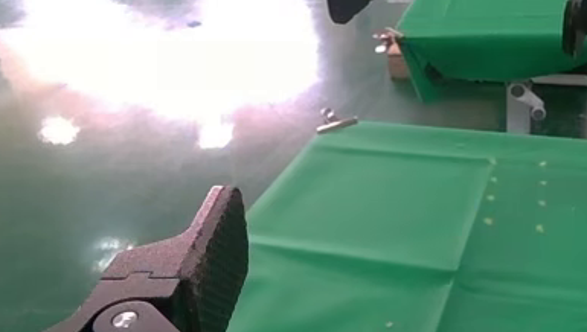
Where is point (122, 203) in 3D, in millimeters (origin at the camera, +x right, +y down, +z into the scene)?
(-597, 135, 2529)

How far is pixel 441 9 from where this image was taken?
1694 millimetres

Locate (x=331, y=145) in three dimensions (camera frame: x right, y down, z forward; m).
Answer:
(0.067, -0.034, 1.118)

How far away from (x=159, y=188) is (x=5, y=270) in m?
0.563

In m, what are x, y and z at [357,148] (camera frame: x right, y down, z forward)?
(0.108, -0.029, 1.094)

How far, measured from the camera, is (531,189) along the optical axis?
946 millimetres

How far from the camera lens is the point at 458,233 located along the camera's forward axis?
880 mm

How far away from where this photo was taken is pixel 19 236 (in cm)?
243.0

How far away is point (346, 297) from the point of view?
2.619ft

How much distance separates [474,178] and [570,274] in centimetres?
23.9

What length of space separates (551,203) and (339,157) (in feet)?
1.127

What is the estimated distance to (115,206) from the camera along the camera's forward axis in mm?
2510

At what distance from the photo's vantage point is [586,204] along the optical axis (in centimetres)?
89.9

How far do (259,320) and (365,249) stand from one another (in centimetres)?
17.3

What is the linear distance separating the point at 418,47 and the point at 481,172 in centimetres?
67.1

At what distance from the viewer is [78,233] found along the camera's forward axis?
2.399 m

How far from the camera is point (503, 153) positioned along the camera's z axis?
103.1 cm

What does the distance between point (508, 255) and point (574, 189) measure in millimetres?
193
